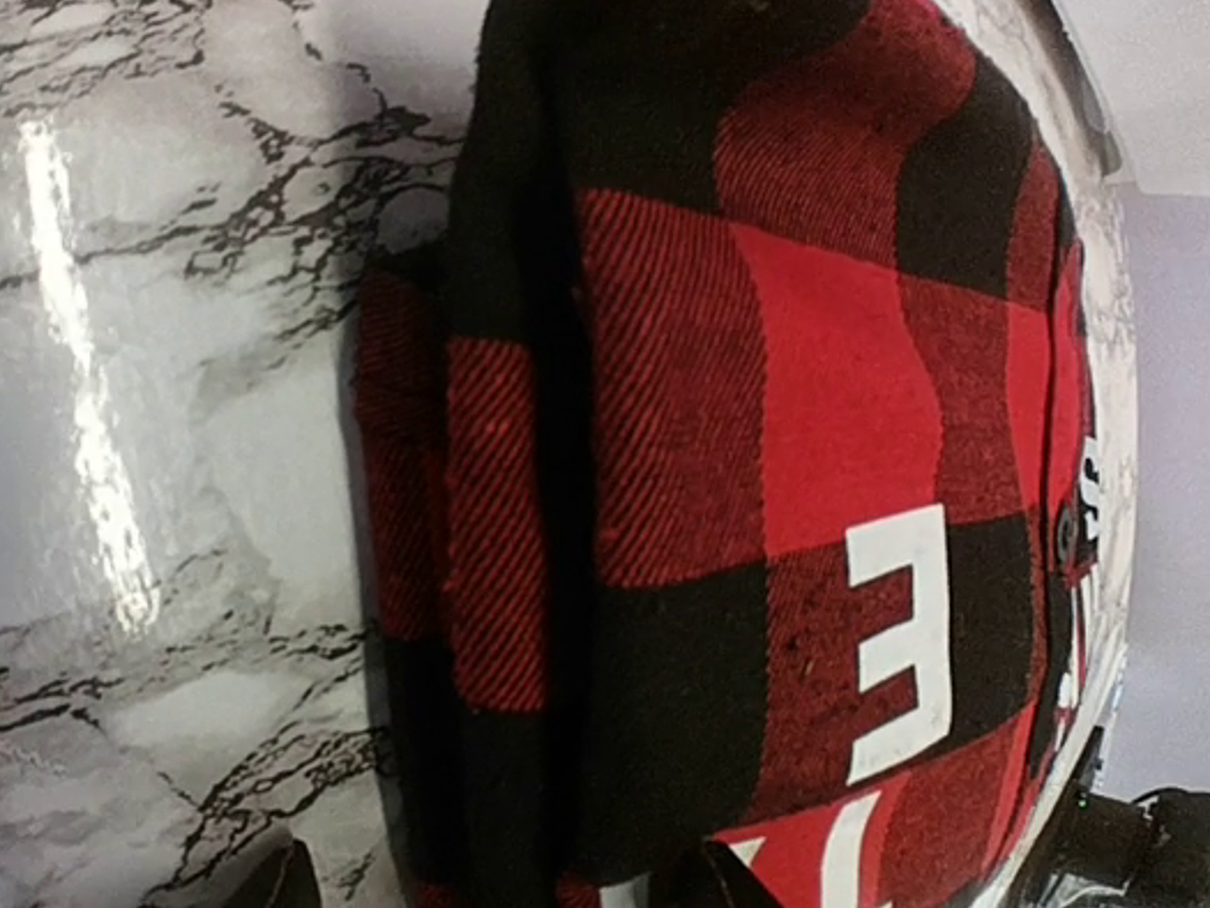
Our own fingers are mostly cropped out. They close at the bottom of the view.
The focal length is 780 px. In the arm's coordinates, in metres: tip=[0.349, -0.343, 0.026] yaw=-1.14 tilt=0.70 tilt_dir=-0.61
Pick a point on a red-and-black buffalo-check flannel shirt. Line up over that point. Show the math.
Red-and-black buffalo-check flannel shirt: at (724, 395)
Going straight down, the gripper lands at: (499, 885)
Offset right in the picture ≈ 0.013 m
Offset up in the picture ≈ 0.062 m
Picture right, in the arm's axes = (cos(yaw), sin(yaw)) = (cos(-1.14), sin(-1.14)) = (0.418, -0.909)
Picture up, in the arm's axes = (-sin(yaw), cos(yaw)) = (0.909, 0.418)
Move = offset right · picture right + offset up · picture up = 0.013 · (0.418, -0.909) + 0.062 · (0.909, 0.418) = (0.062, 0.014) m
Target = tip + move = (0.349, -0.343) + (0.062, 0.014) = (0.411, -0.329) m
Distance to move = √(0.062² + 0.014²) = 0.064 m
Already lined up (within 0.02 m)? 0.064 ≥ 0.02, so no
